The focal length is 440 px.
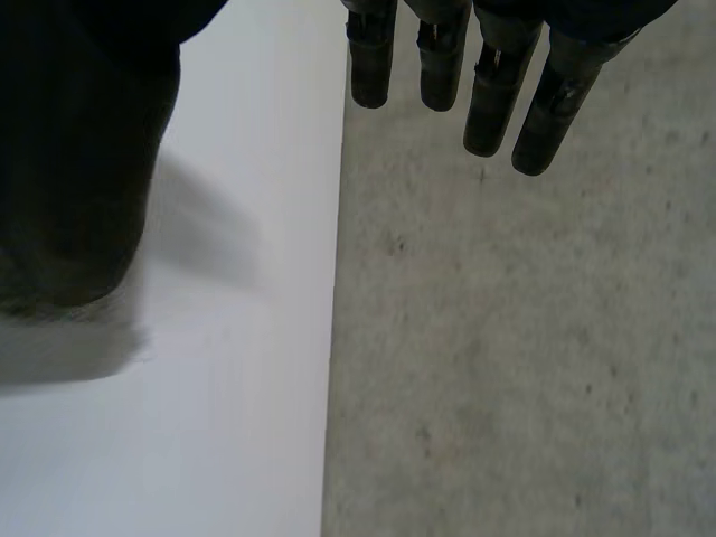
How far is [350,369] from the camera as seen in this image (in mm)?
490

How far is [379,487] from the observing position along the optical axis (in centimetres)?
45.4

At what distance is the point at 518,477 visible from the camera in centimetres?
41.6

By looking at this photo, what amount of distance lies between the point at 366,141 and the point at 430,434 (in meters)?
0.347

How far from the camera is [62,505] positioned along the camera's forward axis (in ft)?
0.615

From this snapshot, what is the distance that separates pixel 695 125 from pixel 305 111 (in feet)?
1.281

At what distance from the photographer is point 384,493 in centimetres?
45.1

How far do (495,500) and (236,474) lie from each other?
253 millimetres

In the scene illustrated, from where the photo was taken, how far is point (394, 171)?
1.728 feet

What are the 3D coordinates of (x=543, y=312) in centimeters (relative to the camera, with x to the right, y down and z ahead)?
(19.0, 4.8, 44.1)

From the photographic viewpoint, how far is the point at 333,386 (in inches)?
19.33

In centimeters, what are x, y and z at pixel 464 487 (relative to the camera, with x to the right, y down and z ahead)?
(10.8, 21.8, 42.9)

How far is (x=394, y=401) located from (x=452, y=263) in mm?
160

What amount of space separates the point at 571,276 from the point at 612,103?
193 mm

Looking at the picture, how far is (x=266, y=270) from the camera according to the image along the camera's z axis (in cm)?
37.5

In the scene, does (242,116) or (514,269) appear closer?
(242,116)

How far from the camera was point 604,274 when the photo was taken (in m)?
0.430

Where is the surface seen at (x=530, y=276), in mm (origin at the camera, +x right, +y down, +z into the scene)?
(182, 12, 452)

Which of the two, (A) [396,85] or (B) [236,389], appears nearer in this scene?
(B) [236,389]

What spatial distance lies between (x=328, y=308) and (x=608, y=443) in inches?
11.88
